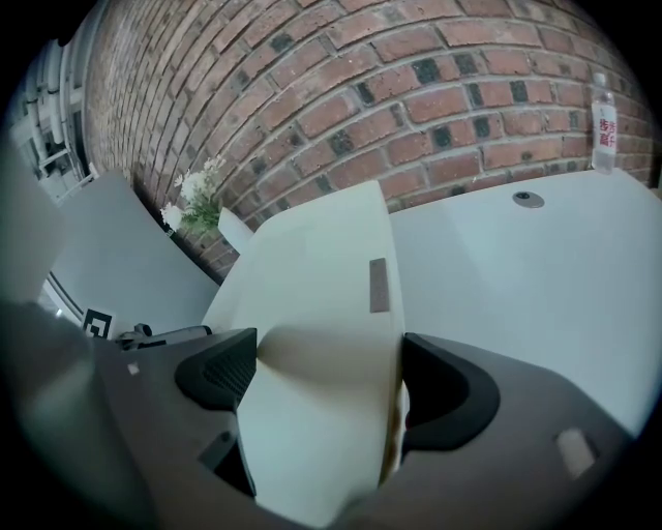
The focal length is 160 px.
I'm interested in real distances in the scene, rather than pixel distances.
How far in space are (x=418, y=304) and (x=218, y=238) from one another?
0.67 meters

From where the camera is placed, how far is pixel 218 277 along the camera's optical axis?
2.583ft

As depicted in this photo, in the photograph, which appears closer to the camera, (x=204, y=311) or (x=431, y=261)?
(x=431, y=261)

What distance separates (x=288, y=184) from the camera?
1.094 ft

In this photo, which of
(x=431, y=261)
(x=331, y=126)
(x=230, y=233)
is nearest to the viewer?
(x=431, y=261)

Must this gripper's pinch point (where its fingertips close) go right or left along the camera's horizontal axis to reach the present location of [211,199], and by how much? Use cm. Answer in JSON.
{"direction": "left", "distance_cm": 28.8}

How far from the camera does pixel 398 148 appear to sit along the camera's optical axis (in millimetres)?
233

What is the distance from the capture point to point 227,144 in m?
0.28

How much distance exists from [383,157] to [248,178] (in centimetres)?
31.4

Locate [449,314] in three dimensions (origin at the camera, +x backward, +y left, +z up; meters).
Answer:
(-0.143, -0.131, -0.060)

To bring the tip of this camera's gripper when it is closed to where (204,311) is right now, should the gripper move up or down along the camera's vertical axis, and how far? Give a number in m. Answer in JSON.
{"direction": "down", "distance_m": 0.193}

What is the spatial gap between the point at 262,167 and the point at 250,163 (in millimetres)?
33

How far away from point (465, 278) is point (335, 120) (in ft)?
1.05

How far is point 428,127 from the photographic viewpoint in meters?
0.19

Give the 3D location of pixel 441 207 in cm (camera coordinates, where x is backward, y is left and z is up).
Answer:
(-25.4, -21.0, 9.9)

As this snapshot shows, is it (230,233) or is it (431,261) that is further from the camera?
(230,233)

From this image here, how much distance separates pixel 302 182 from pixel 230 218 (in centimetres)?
21.1

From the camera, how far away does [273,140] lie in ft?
0.87

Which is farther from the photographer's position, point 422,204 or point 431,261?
point 422,204

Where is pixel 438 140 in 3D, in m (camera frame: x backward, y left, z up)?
(-0.201, -0.188, 0.209)

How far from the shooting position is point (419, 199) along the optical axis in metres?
0.29

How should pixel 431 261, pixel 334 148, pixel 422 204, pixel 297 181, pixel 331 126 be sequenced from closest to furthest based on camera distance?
1. pixel 431 261
2. pixel 331 126
3. pixel 334 148
4. pixel 422 204
5. pixel 297 181

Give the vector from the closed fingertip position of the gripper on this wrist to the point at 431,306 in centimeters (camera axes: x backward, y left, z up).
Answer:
(-5.3, -12.5, -0.2)

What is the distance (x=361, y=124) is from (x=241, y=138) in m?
0.26

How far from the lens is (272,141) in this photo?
0.880 feet

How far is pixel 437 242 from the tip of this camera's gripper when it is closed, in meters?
0.22

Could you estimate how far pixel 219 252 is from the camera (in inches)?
23.67
